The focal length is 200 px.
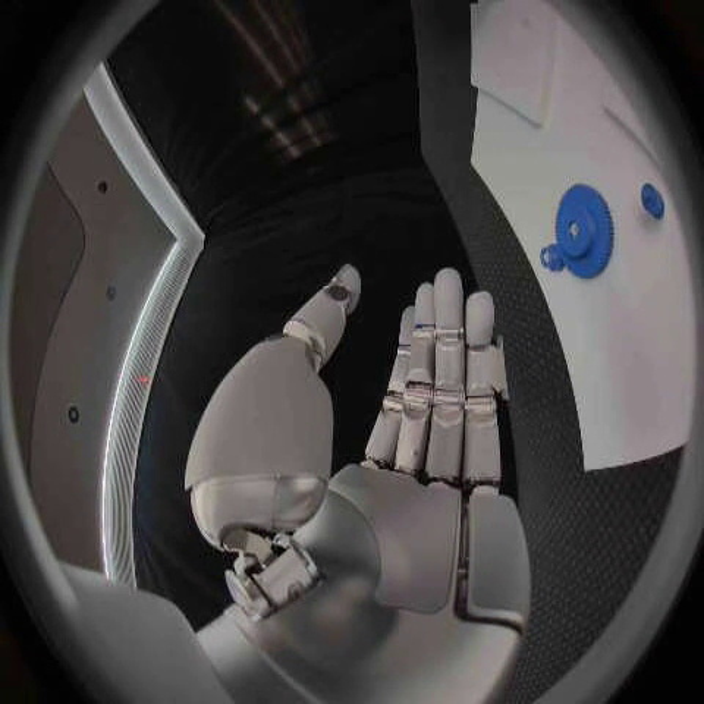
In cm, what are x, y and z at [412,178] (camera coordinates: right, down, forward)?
(33.3, -80.7, 96.3)

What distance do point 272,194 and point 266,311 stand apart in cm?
85.8

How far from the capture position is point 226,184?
1143 mm

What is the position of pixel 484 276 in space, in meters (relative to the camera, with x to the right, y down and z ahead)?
(0.220, -0.104, 0.289)

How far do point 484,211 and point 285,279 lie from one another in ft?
3.06

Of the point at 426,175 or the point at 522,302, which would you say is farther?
the point at 426,175

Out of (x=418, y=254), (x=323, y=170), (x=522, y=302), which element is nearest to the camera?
(x=522, y=302)

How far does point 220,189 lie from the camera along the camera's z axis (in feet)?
3.87

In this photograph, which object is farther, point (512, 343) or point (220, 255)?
point (220, 255)

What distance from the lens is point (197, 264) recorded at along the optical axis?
1.42 m

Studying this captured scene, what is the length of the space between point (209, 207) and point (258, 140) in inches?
32.20

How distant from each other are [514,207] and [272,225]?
1369mm

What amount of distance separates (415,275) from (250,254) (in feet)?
3.44

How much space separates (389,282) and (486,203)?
22.59 inches

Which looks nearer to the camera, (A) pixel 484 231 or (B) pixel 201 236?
(A) pixel 484 231

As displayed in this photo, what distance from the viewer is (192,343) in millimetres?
1090

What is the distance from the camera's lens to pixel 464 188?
0.969 feet

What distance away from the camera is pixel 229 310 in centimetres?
105.2

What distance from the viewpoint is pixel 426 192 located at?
90.9 cm

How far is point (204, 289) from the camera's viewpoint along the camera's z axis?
123.3 centimetres

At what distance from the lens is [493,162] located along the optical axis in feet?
0.61

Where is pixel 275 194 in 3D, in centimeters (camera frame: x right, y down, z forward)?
(-59.5, -94.0, 124.1)

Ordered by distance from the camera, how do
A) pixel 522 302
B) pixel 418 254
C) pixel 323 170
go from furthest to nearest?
pixel 323 170, pixel 418 254, pixel 522 302
